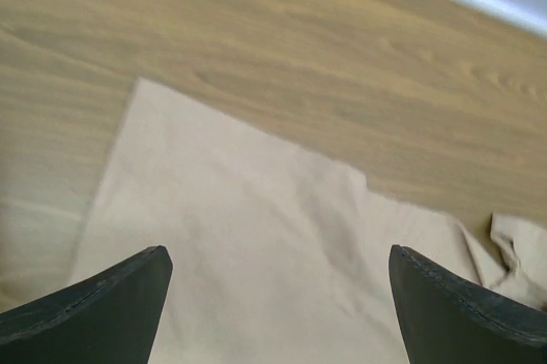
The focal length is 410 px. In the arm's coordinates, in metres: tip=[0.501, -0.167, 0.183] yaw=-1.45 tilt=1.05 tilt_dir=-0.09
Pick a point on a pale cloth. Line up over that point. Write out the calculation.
Pale cloth: at (279, 355)
Spot straight below the gripper: (212, 256)
Error right in the image ≈ 0.053 m
Error up in the image ≈ -0.076 m
Image right, in the arm's axes = (cos(yaw), sin(yaw)) = (cos(-1.45), sin(-1.45)) = (0.121, -0.993)
Image up, in the arm's axes = (-sin(yaw), cos(yaw)) = (0.993, 0.121)
Move = error right × image right + error up × image up = 0.053 × (0.121, -0.993) + (-0.076) × (0.993, 0.121) = (-0.069, -0.062) m
Goal = tip + move = (0.501, -0.167) + (-0.069, -0.062) = (0.432, -0.229) m
Length of the move = √((-0.069)² + (-0.062)²) = 0.093 m
Already lined up (within 0.02 m)? 0.093 ≥ 0.02, so no
